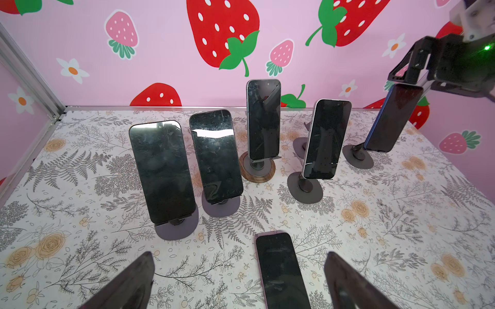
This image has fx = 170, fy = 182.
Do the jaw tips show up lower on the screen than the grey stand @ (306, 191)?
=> yes
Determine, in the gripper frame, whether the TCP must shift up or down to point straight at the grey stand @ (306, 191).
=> down
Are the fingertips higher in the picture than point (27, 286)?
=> yes
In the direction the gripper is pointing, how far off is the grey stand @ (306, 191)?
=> around 10.6 inches
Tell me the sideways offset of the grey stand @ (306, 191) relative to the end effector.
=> 6.3 inches to the right
